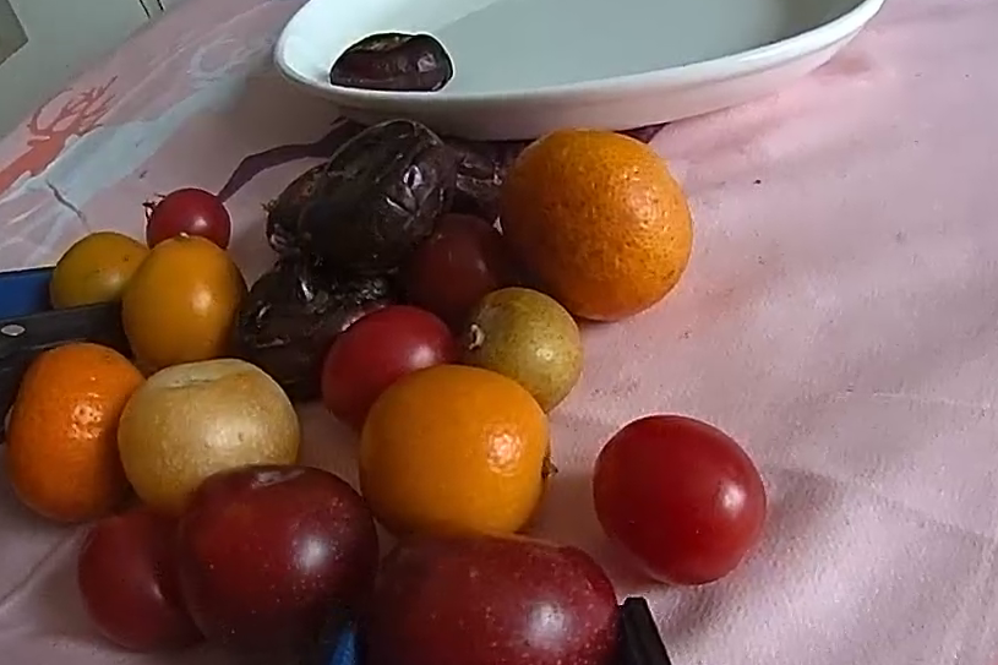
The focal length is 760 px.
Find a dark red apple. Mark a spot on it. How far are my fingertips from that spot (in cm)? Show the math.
Where the fingertips would meet: pixel (499, 638), depth ≈ 12.9 cm
Dark red apple: pixel (495, 637), depth ≈ 10.1 cm
Ahead = object depth - fingertip depth = 10.1 - 12.9 = -2.8 cm
Right of the fingertips ≈ -0.1 cm
Down from the fingertips ≈ -0.8 cm
Distance = sqrt(ahead^2 + right^2 + down^2) = sqrt((-2.8)^2 + (-0.1)^2 + (-0.8)^2) = 2.9 cm
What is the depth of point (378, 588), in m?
0.11
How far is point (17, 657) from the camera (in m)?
0.15
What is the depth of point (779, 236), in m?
0.19
